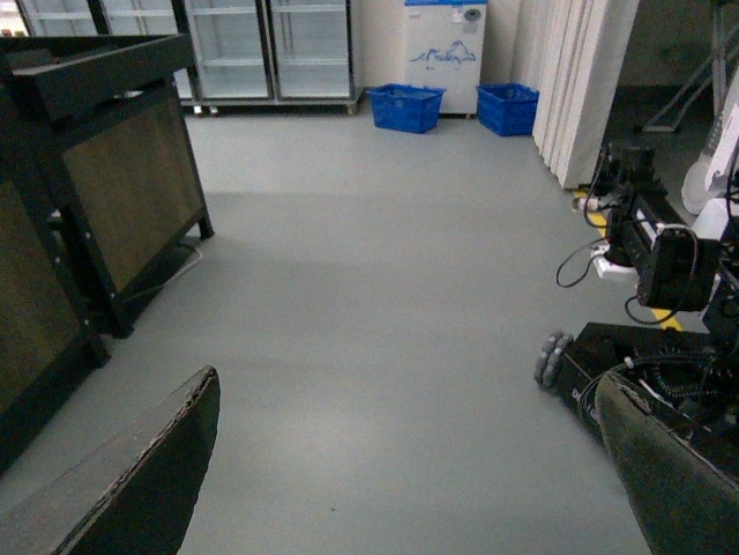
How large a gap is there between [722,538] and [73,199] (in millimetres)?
1223

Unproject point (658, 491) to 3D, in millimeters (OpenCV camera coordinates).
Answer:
(51, 37, 81)

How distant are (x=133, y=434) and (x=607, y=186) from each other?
1.080 m

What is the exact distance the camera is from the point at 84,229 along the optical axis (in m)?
1.064

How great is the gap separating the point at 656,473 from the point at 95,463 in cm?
9.5

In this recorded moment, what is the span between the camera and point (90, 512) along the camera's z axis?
2.42 inches

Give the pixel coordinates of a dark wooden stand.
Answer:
(105, 197)

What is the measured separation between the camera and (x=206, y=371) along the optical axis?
9.6cm

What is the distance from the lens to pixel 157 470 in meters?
0.075

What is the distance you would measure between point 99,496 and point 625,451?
0.301 ft

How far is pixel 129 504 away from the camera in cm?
6.9

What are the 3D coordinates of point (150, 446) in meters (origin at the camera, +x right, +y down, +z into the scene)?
(-0.035, 0.026, 0.074)

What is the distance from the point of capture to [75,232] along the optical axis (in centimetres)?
105.1

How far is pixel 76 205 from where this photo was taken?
1.040m

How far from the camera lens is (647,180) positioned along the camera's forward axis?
2.876 ft
